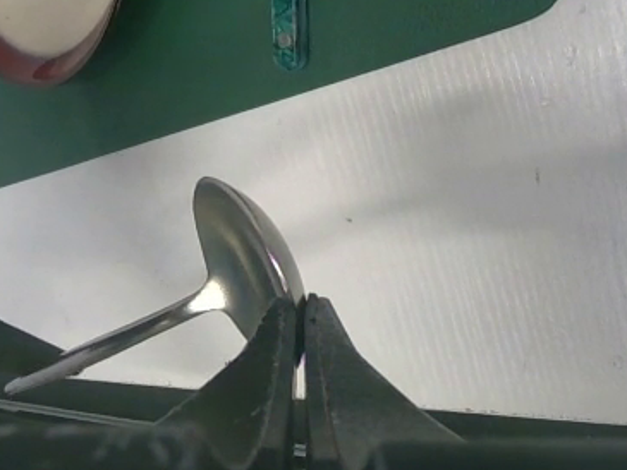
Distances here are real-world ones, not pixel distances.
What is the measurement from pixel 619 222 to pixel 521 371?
0.222 ft

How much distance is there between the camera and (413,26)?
0.226 meters

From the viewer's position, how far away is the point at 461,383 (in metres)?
0.261

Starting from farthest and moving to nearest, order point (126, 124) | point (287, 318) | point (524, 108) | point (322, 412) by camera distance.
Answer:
1. point (126, 124)
2. point (524, 108)
3. point (287, 318)
4. point (322, 412)

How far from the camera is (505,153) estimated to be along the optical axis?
0.726 feet

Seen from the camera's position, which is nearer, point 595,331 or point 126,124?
point 595,331

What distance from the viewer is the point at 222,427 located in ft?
0.257

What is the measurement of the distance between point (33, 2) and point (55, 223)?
13.3cm

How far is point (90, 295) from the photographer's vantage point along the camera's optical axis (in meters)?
0.407

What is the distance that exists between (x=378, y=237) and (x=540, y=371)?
0.077 meters

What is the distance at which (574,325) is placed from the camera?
0.225 meters

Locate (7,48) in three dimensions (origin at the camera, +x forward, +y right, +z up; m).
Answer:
(0.352, -0.163, 0.099)

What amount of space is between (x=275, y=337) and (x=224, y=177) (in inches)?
7.77

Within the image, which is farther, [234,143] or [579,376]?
[234,143]

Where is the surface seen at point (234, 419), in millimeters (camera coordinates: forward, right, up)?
(81, -10, -22)

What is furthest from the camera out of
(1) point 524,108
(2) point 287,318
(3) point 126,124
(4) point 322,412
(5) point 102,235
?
(5) point 102,235

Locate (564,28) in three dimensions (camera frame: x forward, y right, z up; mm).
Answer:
(198, 74, 62)

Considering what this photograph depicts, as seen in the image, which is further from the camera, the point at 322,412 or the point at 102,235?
the point at 102,235

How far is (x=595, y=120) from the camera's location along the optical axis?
0.201m

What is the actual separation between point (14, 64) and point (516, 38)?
0.261 m

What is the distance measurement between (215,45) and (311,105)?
53 millimetres

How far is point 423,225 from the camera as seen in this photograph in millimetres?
249

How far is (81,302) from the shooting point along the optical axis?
1.363 ft
